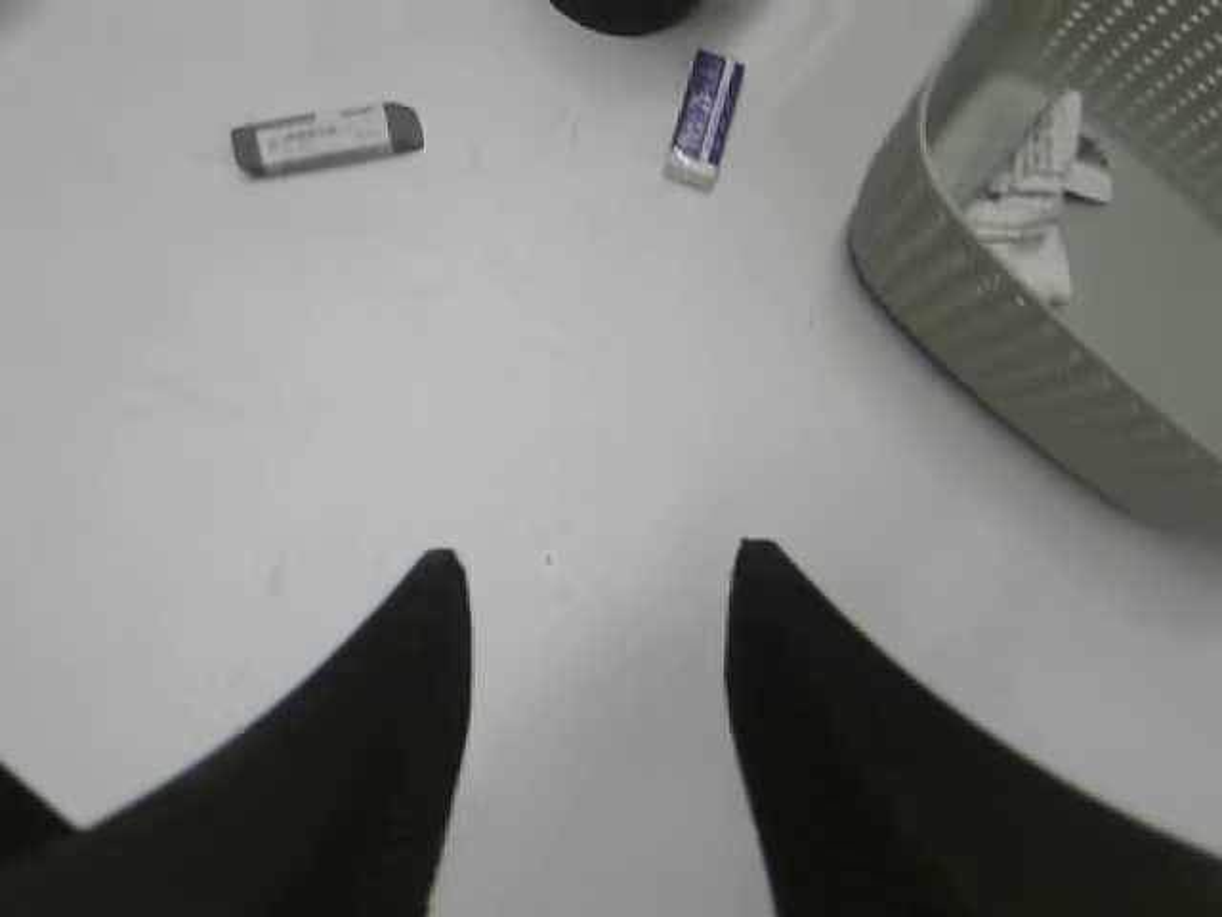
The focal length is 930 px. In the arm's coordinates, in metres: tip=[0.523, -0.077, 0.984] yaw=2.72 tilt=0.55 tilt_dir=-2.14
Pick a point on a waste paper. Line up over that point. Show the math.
Waste paper: at (1032, 174)
Going straight down, the gripper lands at: (541, 569)
Offset right in the picture ≈ 0.178 m
Offset up in the picture ≈ 0.142 m
Picture right, in the arm's axes = (cos(yaw), sin(yaw)) = (cos(2.72), sin(2.72)) = (-0.912, 0.409)
Picture up, in the arm's axes = (-sin(yaw), cos(yaw)) = (-0.409, -0.912)
Move = offset right × picture right + offset up × picture up = 0.178 × (-0.912, 0.409) + 0.142 × (-0.409, -0.912) = (-0.220, -0.057) m
Target = tip + move = (0.523, -0.077) + (-0.220, -0.057) = (0.303, -0.134) m
Length of the move = √((-0.220)² + (-0.057)²) = 0.227 m
Lined up already (within 0.02 m)? 0.227 ≥ 0.02, so no
